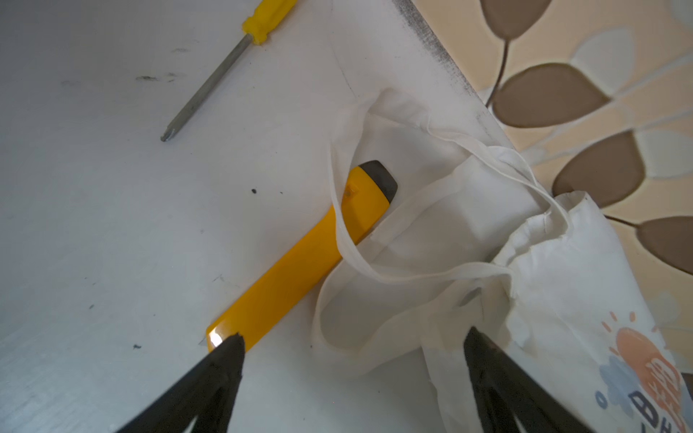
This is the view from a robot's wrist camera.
1. From the wrist camera view, is the yellow-handled screwdriver at (270, 17) on the gripper's left side? Answer yes or no.
yes
2. How far is the yellow-handled screwdriver at (270, 17) from the tool's pointing line, up or down, in the wrist camera image?
0.132 meters up
3. How far must I push the gripper forward so the fingertips line up with the yellow-handled screwdriver at (270, 17)?
~0.175 meters
